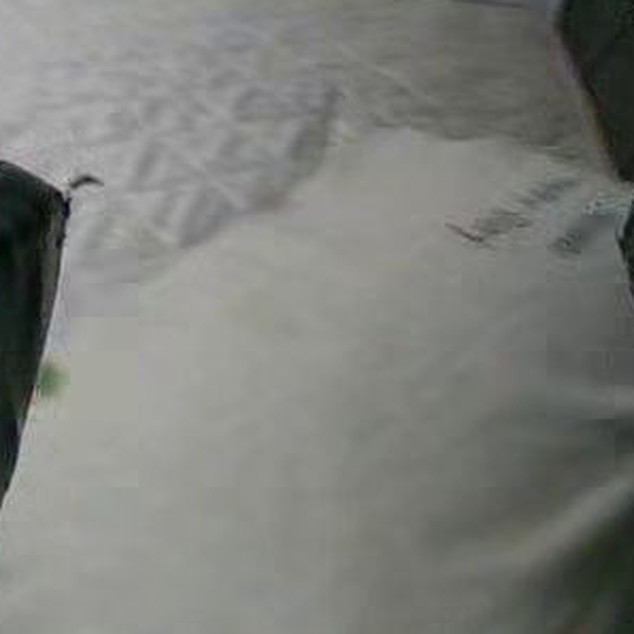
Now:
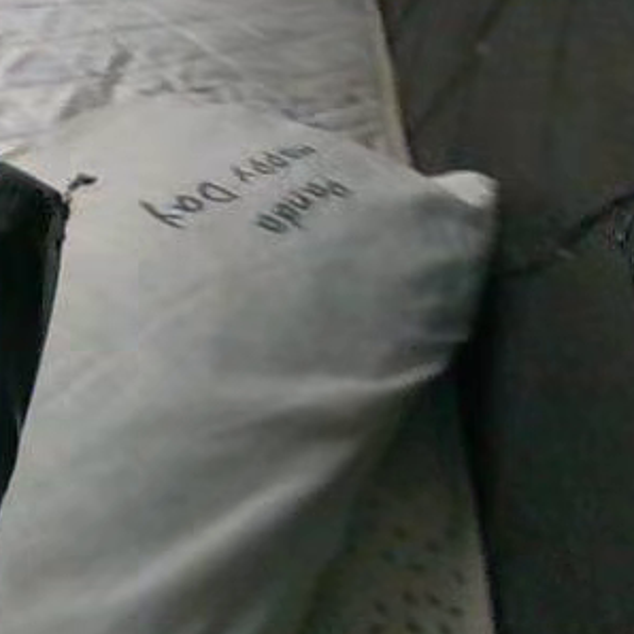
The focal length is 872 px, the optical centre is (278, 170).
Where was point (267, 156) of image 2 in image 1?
[542, 186]
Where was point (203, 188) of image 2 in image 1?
[496, 213]
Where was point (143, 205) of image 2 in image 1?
[450, 227]
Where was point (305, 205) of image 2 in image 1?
[591, 230]
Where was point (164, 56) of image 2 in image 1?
[371, 94]
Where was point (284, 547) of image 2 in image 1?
[627, 540]
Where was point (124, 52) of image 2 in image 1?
[334, 90]
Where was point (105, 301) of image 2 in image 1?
[444, 311]
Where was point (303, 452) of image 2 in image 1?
[628, 453]
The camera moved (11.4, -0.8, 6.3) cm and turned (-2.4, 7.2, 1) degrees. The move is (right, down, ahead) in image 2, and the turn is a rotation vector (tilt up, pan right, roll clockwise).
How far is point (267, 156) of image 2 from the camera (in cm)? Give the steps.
Match in image 1: (542, 186)
Lens distortion: small
Corrected for the turn = (542, 186) rotated by (2.4, -7.2, -1) degrees = (426, 146)
Parallax in x = 426 - 267 = 159 px
Pixels from centre = 426 - 278 = 148 px
Depth = (focal length · move right - pixels from centre · move ahead) / parallax = (872 · 11.4 - 148 · 6.3) / 159 = (9940.8 - 932.4) / 159 = 9008.4 / 159 = 56.7 cm
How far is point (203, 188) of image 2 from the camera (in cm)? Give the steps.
Match in image 1: (496, 213)
Lens distortion: small
Corrected for the turn = (496, 213) rotated by (2.4, -7.2, -1) degrees = (383, 173)
Parallax in x = 383 - 203 = 180 px
Pixels from centre = 383 - 278 = 105 px
Depth = (focal length · move right - pixels from centre · move ahead) / parallax = (872 · 11.4 - 105 · 6.3) / 180 = (9940.8 - 661.5) / 180 = 9279.3 / 180 = 51.6 cm
